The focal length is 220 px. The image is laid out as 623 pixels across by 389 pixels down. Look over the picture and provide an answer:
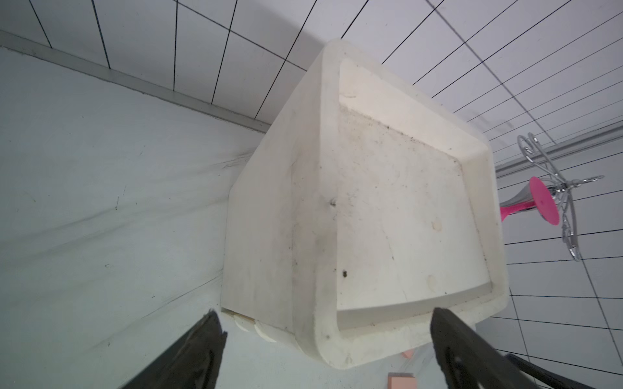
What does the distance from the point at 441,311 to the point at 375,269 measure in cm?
7.3

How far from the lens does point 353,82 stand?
0.569 ft

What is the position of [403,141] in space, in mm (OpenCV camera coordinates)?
(86, -53, 233)

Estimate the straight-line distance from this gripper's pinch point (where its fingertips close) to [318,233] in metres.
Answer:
0.039

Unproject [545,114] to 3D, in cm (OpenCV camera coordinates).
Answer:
(47.5, -16.1, 46.6)

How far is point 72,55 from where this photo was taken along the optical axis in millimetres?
294

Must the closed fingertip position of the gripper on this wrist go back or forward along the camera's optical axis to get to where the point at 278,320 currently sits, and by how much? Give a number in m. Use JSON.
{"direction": "forward", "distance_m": 0.050}

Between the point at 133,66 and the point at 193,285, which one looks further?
the point at 133,66

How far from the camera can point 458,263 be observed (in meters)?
0.230

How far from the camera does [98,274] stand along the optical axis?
24.6 centimetres

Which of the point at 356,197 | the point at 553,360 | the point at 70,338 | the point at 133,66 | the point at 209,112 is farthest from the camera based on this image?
the point at 553,360

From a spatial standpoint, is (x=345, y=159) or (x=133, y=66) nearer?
(x=345, y=159)

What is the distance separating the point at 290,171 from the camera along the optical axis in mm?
161

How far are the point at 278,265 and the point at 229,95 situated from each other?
0.330m

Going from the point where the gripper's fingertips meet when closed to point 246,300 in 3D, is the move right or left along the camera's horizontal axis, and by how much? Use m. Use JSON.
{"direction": "left", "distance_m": 0.073}

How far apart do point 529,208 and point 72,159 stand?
2.137ft

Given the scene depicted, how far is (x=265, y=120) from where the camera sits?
0.441 metres

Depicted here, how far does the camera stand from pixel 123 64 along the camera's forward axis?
31.3cm

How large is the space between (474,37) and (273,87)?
0.306m

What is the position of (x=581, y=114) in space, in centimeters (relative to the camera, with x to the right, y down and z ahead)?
(55.3, -16.3, 46.6)

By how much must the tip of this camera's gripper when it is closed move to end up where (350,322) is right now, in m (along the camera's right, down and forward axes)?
(0.018, 0.025, 0.043)

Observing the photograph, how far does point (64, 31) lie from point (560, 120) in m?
0.870

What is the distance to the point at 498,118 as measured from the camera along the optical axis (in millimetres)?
472

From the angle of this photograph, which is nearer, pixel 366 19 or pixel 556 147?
pixel 366 19

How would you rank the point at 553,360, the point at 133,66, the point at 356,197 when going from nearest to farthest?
1. the point at 356,197
2. the point at 133,66
3. the point at 553,360

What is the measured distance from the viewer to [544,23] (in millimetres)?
293
